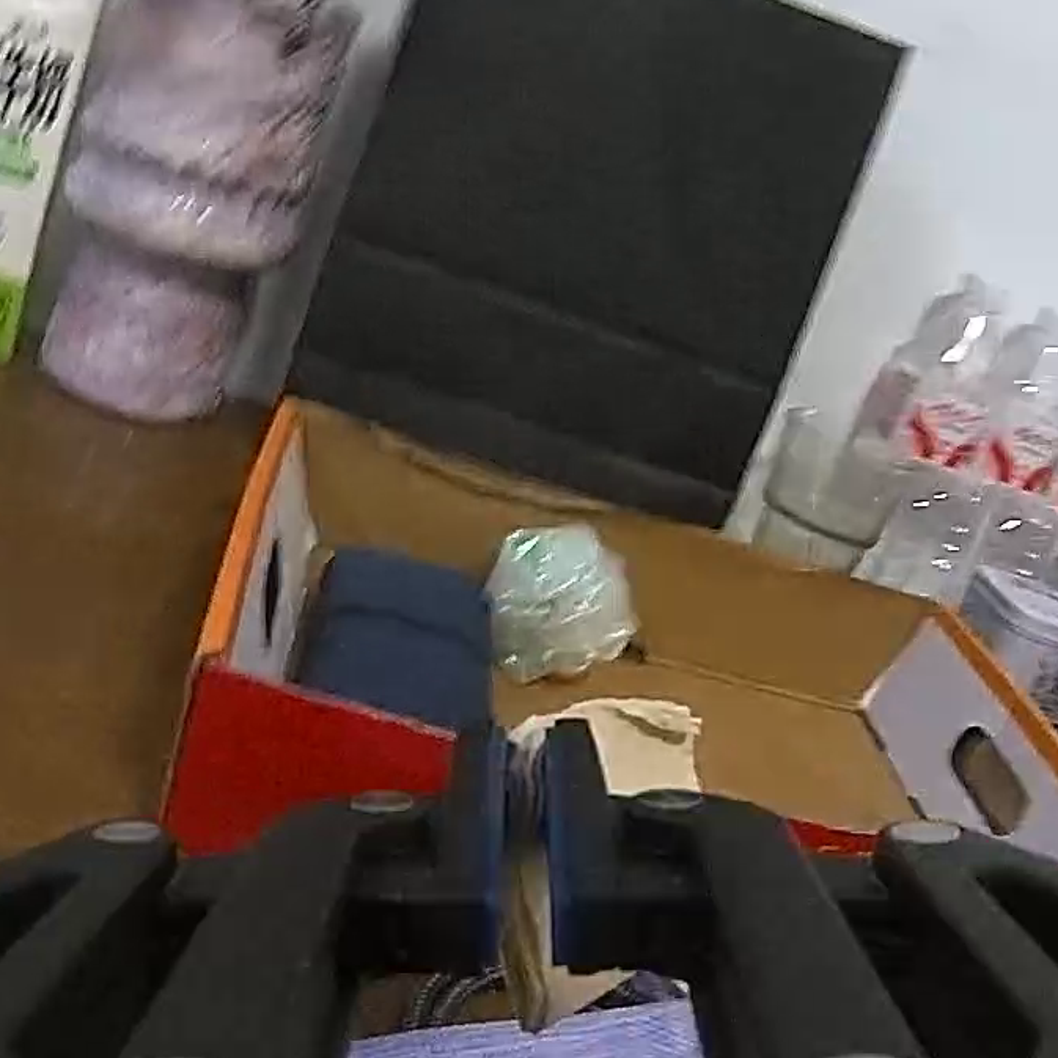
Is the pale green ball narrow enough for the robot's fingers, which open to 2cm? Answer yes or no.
no
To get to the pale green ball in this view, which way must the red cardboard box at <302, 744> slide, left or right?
right
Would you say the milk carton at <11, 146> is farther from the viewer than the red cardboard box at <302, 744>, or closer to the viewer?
farther
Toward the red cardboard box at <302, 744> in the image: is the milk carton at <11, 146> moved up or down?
down
